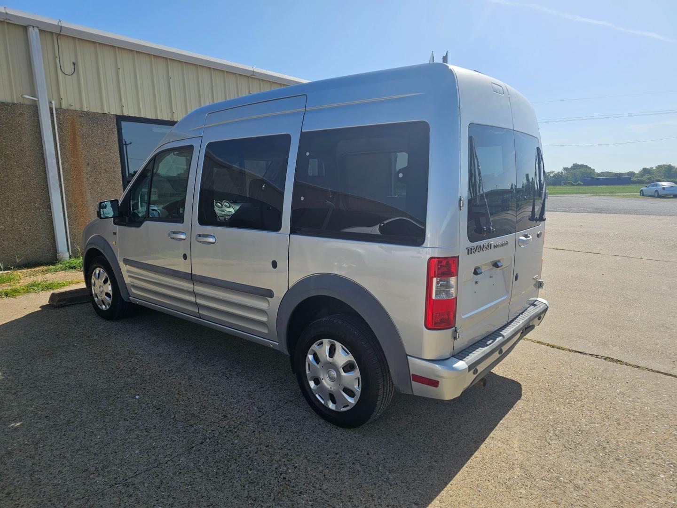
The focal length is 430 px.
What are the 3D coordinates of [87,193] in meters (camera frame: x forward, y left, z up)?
(8.09, 4.70, 1.13)

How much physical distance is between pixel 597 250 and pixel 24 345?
10634mm

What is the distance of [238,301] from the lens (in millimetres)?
3506

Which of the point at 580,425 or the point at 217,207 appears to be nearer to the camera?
the point at 580,425

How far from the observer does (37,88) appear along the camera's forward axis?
23.9 ft

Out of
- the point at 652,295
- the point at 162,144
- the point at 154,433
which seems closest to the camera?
the point at 154,433

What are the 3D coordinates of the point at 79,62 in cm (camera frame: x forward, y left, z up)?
(771, 463, 342)

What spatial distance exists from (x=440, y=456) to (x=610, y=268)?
22.6ft

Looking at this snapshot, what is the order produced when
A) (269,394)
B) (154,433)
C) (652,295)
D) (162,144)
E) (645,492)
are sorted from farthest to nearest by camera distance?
1. (652,295)
2. (162,144)
3. (269,394)
4. (154,433)
5. (645,492)

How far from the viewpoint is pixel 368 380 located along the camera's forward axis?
2689 millimetres

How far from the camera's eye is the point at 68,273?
732cm

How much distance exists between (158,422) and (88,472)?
54cm

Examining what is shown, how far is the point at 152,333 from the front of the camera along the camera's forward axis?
4.69 m

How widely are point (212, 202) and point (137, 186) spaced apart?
128cm

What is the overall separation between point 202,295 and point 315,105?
6.31ft

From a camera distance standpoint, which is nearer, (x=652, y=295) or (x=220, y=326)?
(x=220, y=326)

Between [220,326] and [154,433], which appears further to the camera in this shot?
[220,326]

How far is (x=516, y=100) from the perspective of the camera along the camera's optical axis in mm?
3201

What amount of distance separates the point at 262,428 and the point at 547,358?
8.95ft

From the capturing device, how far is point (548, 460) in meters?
2.58

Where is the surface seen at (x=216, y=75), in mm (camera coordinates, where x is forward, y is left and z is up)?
(9703, 2731, 4010)

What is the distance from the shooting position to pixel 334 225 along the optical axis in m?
2.83

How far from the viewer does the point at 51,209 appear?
7.65 meters
